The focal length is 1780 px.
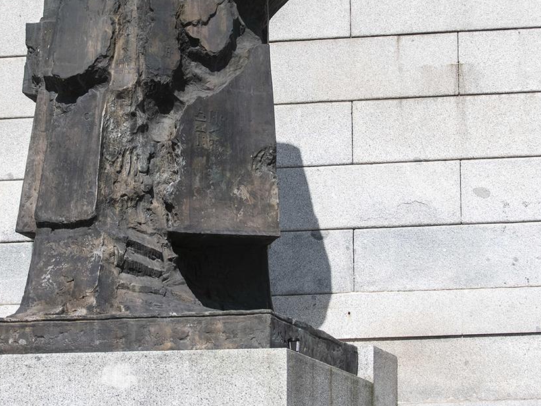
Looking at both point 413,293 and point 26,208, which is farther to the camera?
point 413,293

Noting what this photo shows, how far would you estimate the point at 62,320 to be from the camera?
8.02m

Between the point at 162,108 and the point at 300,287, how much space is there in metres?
3.54

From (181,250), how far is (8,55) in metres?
4.21

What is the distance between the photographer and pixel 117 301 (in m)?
8.19

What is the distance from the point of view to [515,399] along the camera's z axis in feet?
38.0

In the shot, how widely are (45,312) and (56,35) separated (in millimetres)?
1397

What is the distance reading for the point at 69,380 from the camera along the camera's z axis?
7.89 m

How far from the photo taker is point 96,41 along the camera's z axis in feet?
28.1

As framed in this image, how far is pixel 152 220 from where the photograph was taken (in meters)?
8.49

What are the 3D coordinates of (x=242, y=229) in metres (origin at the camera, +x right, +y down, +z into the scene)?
(-0.13, 0.13, 8.66)

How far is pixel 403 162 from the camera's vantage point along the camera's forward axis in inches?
474

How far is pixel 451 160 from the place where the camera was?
472 inches

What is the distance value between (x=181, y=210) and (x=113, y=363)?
971mm

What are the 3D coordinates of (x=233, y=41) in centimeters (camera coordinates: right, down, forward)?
(-18, -80, 878)

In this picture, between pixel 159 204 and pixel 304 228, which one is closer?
pixel 159 204

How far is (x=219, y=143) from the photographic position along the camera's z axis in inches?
341

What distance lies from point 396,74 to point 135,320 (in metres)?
4.69

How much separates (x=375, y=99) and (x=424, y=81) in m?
0.35

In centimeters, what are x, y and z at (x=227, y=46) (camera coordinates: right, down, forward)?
(-21, -77, 873)

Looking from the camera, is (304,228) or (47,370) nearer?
(47,370)
